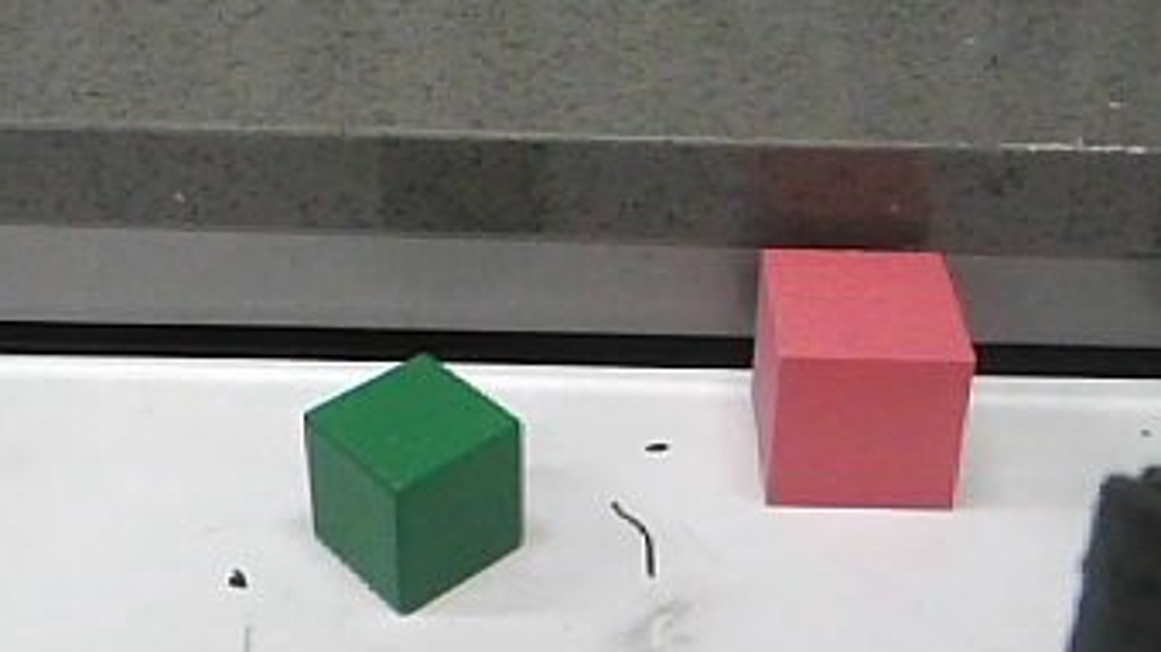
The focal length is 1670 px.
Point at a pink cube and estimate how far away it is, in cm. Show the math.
Position in the image: (862, 363)
Edge pixels: (861, 502), (868, 253)
Size in pixels = √((868 - 861)² + (502 - 253)²) = 249 px
True size ≈ 8.0 cm
Depth = focal length · true size / size in pixels = 1670 · 8.0 / 249 = 53.7 cm
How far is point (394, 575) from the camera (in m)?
0.491
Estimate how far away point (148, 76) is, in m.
0.594
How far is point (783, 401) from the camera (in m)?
0.514
